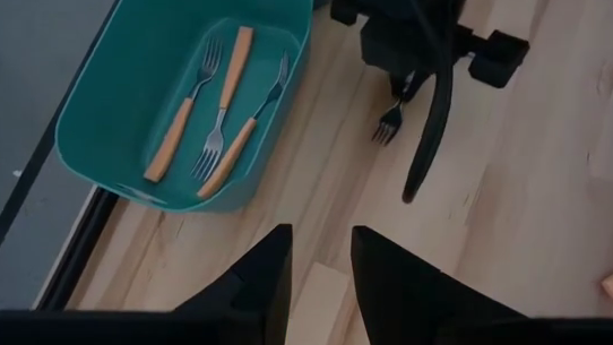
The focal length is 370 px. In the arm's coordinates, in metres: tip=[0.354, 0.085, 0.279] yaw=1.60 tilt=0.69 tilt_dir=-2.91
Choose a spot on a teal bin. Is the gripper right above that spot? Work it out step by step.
Teal bin: pixel (178, 9)
Where the gripper would land: (354, 288)
Gap right in the image ~ -0.184 m
Gap up in the image ~ 0.313 m
Image right, in the arm's axes = (cos(yaw), sin(yaw)) = (cos(1.60), sin(1.60)) = (-0.029, 1.000)
Image up, in the arm's axes = (-sin(yaw), cos(yaw)) = (-1.000, -0.029)
Move = gap right * image right + gap up * image up = -0.184 * (-0.029, 1.000) + 0.313 * (-1.000, -0.029) = (-0.308, -0.193) m
Goal = tip + move = (0.354, 0.085) + (-0.308, -0.193) = (0.046, -0.108) m
Distance to move = sqrt((-0.308)**2 + (-0.193)**2) = 0.363 m
Lined up (within 0.02 m)? 0.363 >= 0.02, so no
